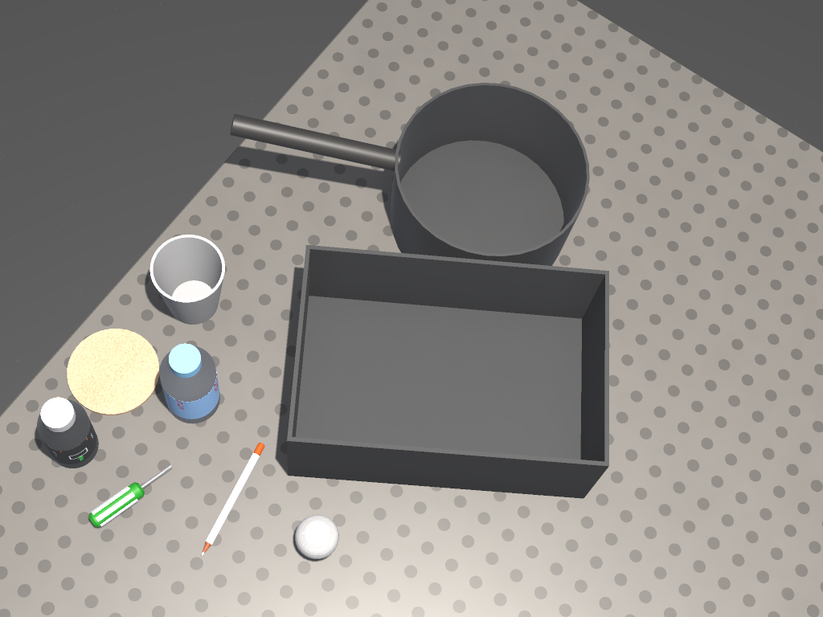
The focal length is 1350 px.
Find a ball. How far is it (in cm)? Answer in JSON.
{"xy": [317, 537], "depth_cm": 128.5}
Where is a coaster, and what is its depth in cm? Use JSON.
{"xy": [113, 372], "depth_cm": 137.2}
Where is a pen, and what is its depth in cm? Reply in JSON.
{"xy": [233, 496], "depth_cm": 132.9}
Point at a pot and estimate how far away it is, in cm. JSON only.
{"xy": [468, 173], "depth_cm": 149.2}
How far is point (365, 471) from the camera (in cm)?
131.7
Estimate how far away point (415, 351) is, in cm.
140.7
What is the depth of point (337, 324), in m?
1.412
